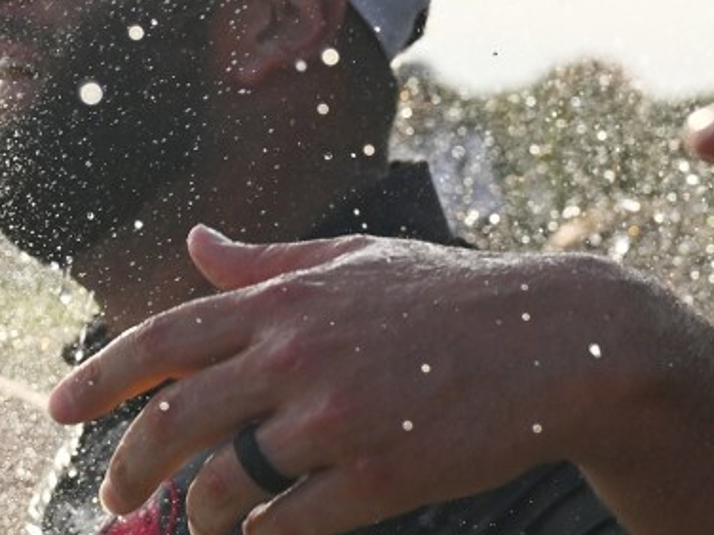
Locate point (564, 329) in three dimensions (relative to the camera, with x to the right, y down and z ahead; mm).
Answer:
(164, 49, 1544)

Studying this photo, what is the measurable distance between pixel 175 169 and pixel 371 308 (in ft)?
4.49

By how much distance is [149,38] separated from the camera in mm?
2944

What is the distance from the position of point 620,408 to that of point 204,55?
151cm

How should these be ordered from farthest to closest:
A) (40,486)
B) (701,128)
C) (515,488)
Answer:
(40,486), (515,488), (701,128)

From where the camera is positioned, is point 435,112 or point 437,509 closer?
point 437,509

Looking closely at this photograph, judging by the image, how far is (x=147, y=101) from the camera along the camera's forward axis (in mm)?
2886

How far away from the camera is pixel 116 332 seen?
9.33 ft

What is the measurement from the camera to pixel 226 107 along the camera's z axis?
2.90m

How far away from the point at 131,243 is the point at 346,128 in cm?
38

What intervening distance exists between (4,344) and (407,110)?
2.14 meters

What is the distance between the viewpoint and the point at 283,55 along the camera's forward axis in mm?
2935

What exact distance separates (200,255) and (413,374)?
0.23 m

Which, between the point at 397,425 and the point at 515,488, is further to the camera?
the point at 515,488

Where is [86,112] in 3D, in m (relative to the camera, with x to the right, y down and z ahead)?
(-0.41, -0.23, 2.86)

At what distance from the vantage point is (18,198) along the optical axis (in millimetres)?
2855

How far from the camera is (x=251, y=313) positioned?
58.6 inches

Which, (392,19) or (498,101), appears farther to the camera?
(498,101)

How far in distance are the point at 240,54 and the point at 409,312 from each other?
1.49 meters

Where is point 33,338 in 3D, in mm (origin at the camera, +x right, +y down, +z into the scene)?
(-755, 167, 4412)

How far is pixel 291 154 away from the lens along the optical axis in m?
2.86

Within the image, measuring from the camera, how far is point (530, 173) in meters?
6.61

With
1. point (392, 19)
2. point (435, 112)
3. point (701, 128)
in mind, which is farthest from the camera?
point (435, 112)
